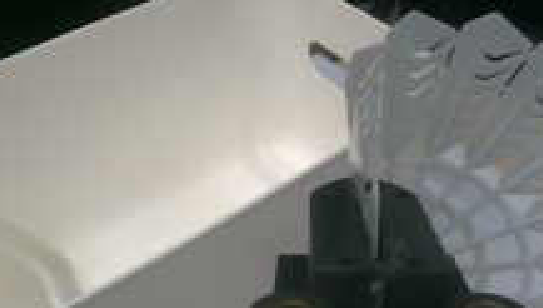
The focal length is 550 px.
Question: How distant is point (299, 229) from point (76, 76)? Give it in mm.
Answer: 186 mm

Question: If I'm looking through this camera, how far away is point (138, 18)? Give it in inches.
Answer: 13.7 in

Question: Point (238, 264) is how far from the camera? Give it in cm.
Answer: 22.9 cm

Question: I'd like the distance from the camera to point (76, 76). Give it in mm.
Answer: 345 mm

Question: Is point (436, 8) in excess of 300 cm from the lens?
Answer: No

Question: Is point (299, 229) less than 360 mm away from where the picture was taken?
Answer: Yes

